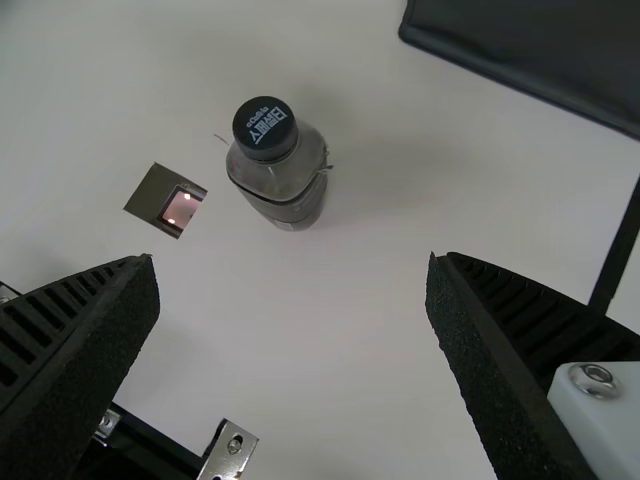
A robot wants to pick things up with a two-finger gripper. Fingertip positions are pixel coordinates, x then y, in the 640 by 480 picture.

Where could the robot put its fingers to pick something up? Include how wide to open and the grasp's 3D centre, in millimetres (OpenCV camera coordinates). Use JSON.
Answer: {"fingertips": [[229, 189], [325, 121]], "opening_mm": 81, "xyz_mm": [-29, -58, 270]}

